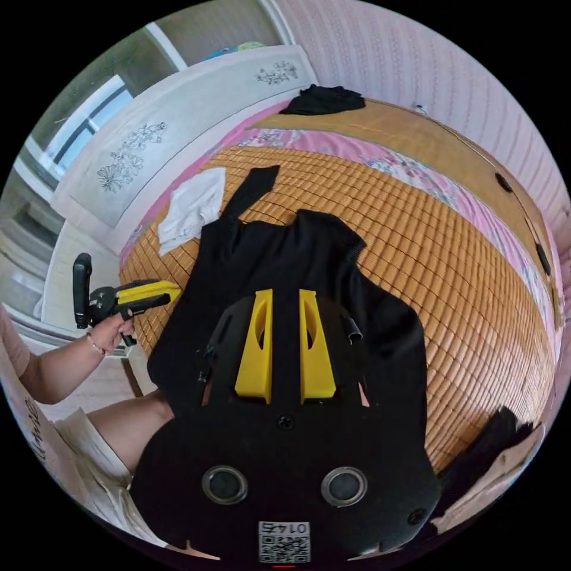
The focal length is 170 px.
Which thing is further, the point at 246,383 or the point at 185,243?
the point at 185,243

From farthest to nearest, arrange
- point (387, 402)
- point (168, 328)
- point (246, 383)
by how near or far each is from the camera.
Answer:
point (168, 328) → point (387, 402) → point (246, 383)

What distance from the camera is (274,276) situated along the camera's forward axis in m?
0.34

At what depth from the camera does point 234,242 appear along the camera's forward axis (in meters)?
0.38

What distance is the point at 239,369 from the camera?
6.5cm

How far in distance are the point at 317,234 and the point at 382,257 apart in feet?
0.48

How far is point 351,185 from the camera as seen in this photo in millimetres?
380

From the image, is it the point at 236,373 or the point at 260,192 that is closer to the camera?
the point at 236,373

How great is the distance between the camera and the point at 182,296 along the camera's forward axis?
15.12 inches

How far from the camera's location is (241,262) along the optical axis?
36.4 cm

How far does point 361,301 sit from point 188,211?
58.8 centimetres

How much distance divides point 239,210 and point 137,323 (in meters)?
0.51

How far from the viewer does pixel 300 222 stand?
35.2 centimetres

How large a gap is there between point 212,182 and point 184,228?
0.693 feet

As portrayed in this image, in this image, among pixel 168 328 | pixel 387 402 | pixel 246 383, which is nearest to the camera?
pixel 246 383

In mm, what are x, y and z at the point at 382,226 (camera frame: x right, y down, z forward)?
(223, -147, 325)

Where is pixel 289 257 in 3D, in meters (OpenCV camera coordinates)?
(0.012, -0.072, 0.346)

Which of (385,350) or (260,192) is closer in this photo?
(385,350)

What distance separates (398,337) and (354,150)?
0.60m

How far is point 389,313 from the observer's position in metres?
0.26

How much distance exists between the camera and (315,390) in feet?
0.19

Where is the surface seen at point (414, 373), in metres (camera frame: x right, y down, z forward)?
(0.231, 0.146, 0.221)

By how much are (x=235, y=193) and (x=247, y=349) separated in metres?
0.55
